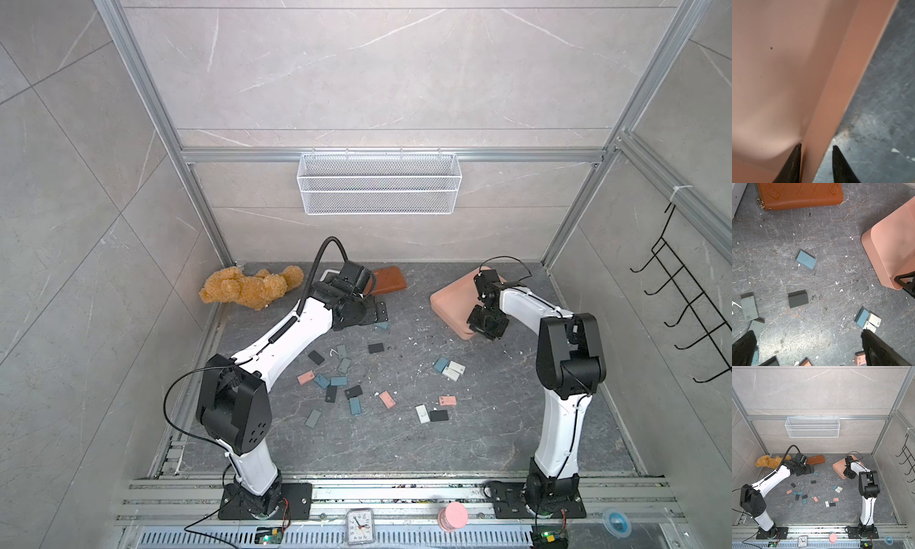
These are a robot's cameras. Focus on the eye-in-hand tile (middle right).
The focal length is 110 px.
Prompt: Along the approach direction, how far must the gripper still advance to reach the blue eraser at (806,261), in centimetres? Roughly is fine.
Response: 18 cm along the approach axis.

